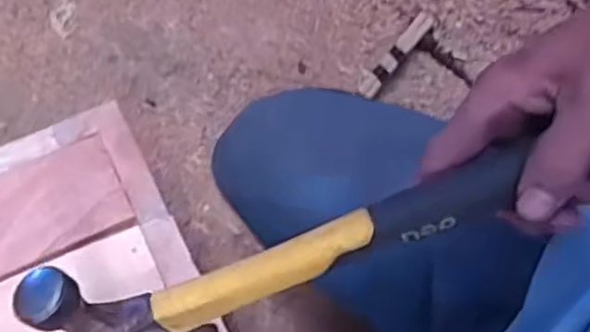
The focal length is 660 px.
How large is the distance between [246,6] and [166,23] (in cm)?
11.6

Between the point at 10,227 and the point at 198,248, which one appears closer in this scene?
the point at 10,227

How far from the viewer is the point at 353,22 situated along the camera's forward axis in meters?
0.949

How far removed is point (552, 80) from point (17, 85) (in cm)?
75.0

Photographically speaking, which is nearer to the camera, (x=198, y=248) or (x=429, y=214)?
(x=429, y=214)

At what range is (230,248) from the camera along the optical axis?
0.849 meters

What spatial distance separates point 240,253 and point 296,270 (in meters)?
0.518

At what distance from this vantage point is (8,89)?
880mm

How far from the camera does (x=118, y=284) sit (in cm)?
43.2

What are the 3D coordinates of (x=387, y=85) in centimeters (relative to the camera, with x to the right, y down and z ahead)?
(12.8, -11.1, 91.9)

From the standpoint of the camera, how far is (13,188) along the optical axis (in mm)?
459

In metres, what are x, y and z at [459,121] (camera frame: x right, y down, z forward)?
(0.084, -0.023, 0.340)

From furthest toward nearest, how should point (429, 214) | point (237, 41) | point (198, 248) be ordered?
point (237, 41)
point (198, 248)
point (429, 214)

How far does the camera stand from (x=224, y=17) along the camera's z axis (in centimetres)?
94.5

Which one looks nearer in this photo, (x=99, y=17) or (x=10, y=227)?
(x=10, y=227)

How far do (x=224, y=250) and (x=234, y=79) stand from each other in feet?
0.781

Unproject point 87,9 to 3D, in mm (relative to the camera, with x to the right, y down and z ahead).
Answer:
(-285, -214, 914)

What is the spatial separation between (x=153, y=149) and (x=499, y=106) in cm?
61.9

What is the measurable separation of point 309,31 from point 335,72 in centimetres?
7.2

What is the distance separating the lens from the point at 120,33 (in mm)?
911

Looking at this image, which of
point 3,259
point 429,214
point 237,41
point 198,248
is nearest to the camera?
point 429,214

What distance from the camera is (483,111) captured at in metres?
0.334

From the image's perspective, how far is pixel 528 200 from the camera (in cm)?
32.2
